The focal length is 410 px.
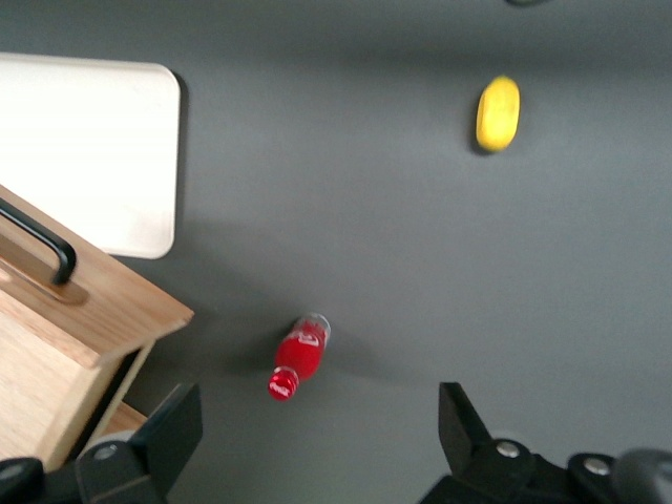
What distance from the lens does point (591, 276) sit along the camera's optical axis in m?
0.549

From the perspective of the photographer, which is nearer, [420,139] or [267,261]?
[420,139]

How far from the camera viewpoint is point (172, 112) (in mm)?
563

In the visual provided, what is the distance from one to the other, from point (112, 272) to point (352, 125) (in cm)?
34.3

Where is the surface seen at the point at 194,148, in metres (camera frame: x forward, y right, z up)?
(0.568, -0.206, 0.146)

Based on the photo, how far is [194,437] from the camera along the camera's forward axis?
0.138 meters

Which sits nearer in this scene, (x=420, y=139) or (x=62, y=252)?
(x=62, y=252)

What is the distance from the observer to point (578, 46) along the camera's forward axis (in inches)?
20.25

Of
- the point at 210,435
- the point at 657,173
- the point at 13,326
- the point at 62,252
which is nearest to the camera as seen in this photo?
the point at 62,252

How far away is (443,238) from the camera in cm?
55.7

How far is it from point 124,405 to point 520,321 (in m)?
0.604

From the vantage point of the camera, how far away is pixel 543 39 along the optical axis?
51.6cm

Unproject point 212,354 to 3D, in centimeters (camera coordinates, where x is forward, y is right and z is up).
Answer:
(60.6, -19.3, -15.3)

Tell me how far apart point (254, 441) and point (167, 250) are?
12.56 inches

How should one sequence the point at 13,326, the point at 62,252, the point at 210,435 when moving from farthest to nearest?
the point at 210,435 → the point at 13,326 → the point at 62,252

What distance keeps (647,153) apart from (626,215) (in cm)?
8.3

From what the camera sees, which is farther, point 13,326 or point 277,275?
point 277,275

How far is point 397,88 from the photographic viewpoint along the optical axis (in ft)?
1.764

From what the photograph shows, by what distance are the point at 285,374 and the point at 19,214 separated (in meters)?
0.267

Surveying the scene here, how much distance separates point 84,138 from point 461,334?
609mm

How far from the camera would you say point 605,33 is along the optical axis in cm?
51.0

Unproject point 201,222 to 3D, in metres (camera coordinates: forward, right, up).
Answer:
(0.582, -0.202, 0.044)

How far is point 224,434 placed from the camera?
0.622 meters
